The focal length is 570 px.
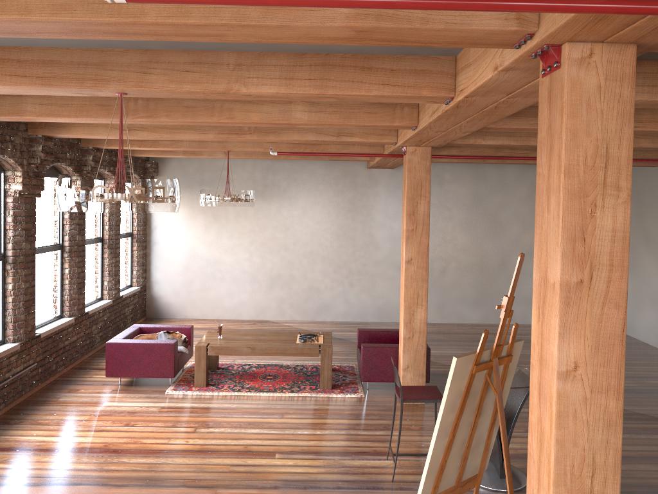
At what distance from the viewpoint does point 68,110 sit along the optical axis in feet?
17.1

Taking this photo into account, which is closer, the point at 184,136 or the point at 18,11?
the point at 18,11

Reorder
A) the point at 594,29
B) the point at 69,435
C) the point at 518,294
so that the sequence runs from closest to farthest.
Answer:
the point at 594,29, the point at 69,435, the point at 518,294

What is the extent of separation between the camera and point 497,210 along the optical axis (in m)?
11.5

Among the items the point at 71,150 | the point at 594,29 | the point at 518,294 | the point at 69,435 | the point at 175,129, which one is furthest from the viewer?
the point at 518,294

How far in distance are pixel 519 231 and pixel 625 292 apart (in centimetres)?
948

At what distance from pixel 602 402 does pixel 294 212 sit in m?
9.27

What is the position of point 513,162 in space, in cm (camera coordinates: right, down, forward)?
(313, -99, 968)

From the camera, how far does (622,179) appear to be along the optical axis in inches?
92.4

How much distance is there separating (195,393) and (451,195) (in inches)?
259

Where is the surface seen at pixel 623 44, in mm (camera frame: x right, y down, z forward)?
(1205, -722, 2328)

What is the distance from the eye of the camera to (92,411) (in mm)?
6410

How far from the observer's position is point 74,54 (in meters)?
3.75

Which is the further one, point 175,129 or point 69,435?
point 175,129

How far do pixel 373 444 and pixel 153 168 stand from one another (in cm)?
740

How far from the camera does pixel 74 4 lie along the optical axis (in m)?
2.30

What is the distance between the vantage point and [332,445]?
222 inches

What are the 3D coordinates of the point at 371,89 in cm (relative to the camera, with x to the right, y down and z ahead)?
(28, -87, 378)

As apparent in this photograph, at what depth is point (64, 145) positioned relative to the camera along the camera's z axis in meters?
7.62

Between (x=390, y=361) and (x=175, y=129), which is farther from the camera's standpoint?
(x=390, y=361)

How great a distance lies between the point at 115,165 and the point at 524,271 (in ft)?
26.3

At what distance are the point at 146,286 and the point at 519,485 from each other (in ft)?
27.9

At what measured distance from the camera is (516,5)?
1757mm
